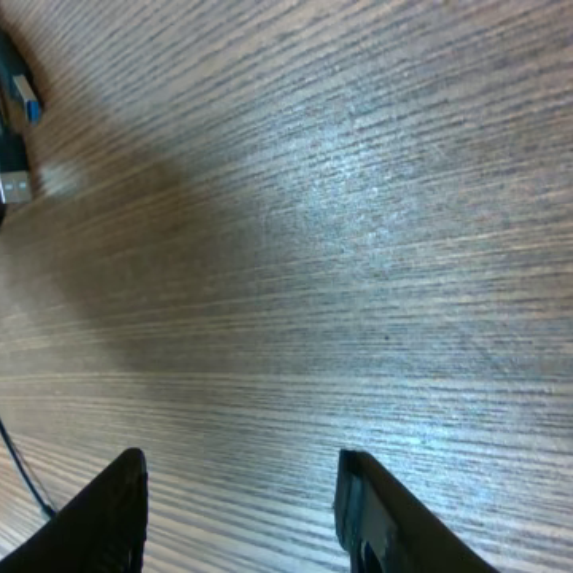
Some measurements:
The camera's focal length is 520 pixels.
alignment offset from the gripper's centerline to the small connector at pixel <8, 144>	left by 10.3 centimetres, then up by 3.5 centimetres
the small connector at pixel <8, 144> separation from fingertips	18.5 centimetres
